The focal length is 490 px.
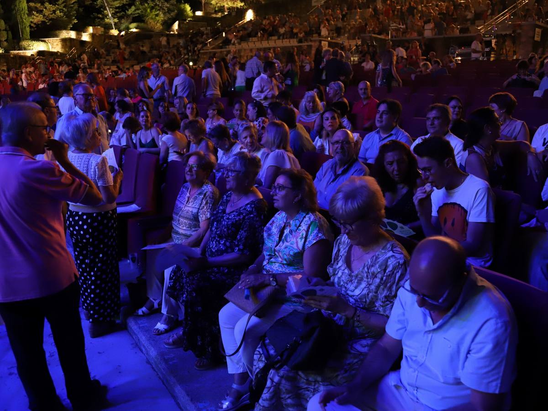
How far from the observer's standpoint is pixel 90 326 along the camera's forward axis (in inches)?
137

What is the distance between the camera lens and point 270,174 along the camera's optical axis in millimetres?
3922

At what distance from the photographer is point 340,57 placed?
944 cm

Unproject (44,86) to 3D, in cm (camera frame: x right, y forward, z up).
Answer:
(-736, 1592, 383)

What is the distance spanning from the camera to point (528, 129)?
4.57 metres

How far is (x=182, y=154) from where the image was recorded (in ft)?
17.6

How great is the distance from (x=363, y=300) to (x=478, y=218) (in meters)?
0.82

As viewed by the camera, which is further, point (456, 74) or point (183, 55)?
point (183, 55)

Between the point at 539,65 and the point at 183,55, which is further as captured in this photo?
the point at 183,55

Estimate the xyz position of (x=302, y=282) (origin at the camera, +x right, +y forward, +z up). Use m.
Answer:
(0.13, 2.29, -0.36)

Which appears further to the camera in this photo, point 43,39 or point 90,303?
point 43,39

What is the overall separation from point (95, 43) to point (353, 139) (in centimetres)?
2913

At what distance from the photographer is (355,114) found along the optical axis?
6526 mm

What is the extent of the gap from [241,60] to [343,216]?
66.0 ft

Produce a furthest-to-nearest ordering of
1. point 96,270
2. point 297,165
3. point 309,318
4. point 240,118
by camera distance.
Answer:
point 240,118
point 297,165
point 96,270
point 309,318

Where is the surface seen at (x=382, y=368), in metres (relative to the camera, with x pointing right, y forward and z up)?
(0.42, 1.89, -0.63)

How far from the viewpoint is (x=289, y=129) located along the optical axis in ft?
16.2

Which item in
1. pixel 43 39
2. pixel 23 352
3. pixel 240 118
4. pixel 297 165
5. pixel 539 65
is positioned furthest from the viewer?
pixel 43 39

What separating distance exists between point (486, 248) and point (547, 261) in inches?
13.6

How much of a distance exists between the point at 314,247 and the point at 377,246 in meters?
0.44

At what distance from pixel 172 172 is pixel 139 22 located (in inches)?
1228

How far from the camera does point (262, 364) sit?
7.36 ft

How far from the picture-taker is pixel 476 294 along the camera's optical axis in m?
1.54
